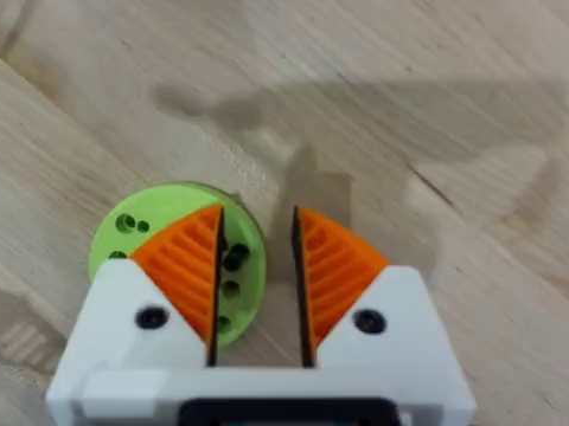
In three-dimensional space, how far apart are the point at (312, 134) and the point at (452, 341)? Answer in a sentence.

The distance is about 0.129 m.

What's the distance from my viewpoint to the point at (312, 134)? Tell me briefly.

0.217 m from the camera.

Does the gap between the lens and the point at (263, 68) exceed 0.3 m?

no

